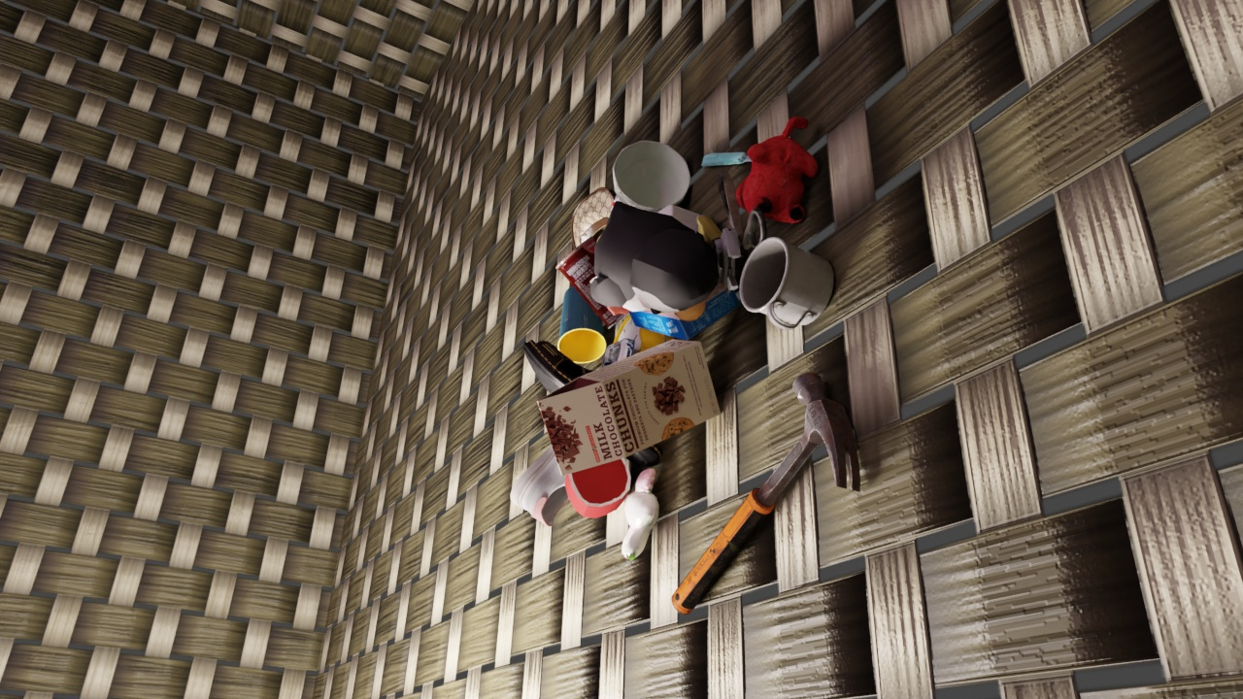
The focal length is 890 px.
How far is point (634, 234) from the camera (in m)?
1.200
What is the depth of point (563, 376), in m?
1.190
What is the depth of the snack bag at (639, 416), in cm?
106.9
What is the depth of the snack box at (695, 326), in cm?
116.1
